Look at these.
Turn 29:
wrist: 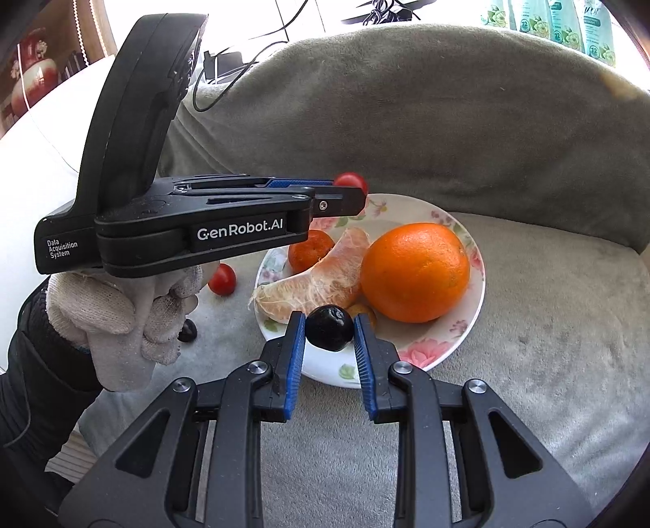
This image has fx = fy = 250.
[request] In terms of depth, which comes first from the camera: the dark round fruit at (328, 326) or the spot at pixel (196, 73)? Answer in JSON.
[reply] {"answer": "dark round fruit at (328, 326)"}
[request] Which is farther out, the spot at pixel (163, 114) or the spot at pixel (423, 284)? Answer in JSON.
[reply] {"answer": "spot at pixel (423, 284)"}
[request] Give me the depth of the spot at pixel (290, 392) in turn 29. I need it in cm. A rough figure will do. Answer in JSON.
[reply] {"answer_cm": 7}
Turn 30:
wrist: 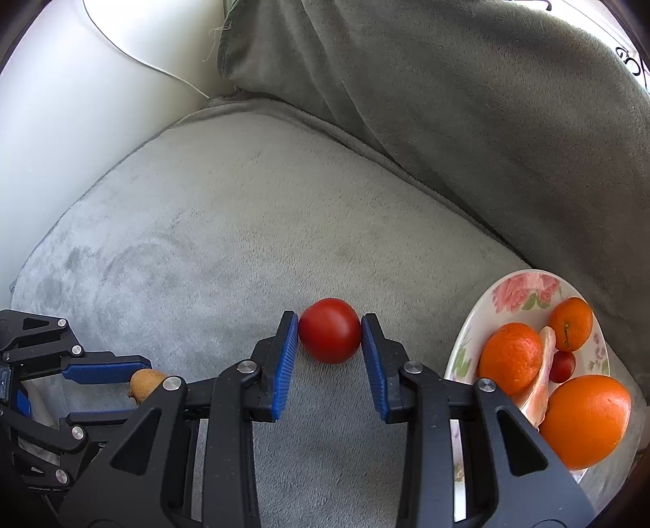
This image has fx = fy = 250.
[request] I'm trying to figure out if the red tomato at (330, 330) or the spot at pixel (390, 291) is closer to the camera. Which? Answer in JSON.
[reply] {"answer": "red tomato at (330, 330)"}
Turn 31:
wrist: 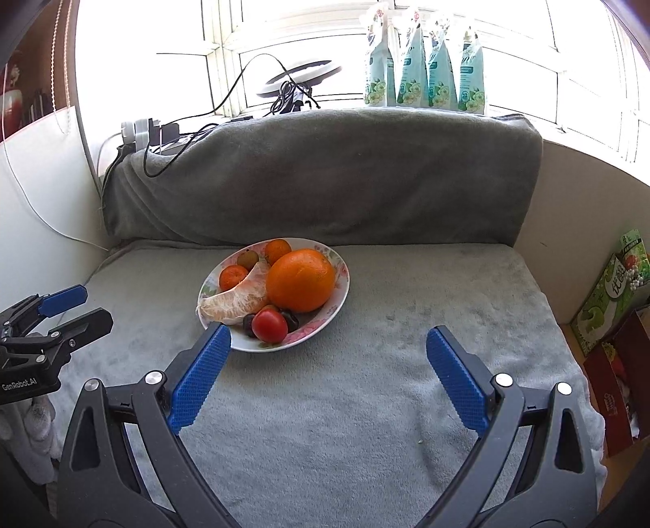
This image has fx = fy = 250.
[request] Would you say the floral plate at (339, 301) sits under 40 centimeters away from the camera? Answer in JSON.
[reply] {"answer": true}
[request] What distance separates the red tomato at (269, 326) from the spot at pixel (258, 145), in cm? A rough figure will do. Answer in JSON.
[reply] {"answer_cm": 22}
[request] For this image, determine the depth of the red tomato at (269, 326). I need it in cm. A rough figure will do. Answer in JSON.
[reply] {"answer_cm": 21}
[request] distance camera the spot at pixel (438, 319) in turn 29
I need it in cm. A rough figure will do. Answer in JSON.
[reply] {"answer_cm": 15}
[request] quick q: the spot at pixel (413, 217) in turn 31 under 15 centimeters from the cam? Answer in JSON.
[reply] {"answer": false}
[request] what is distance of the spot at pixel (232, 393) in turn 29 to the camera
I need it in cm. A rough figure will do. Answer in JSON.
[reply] {"answer_cm": 6}
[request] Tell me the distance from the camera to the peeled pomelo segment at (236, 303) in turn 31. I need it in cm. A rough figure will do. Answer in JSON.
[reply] {"answer_cm": 25}
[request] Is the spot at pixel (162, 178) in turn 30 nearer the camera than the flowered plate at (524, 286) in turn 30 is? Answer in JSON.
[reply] {"answer": false}
